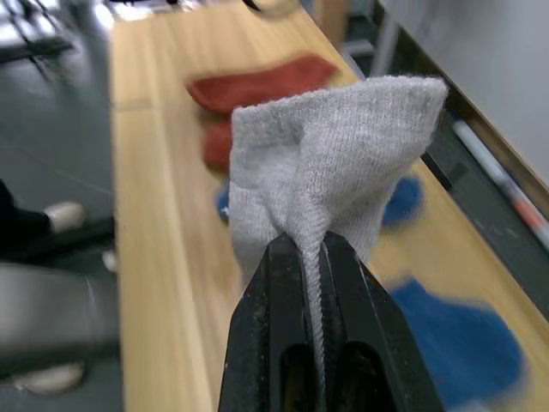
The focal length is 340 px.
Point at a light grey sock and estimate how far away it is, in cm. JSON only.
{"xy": [319, 158], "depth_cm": 8.8}
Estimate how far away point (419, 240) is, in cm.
29.0
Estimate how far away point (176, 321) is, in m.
0.232
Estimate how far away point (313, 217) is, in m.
0.087
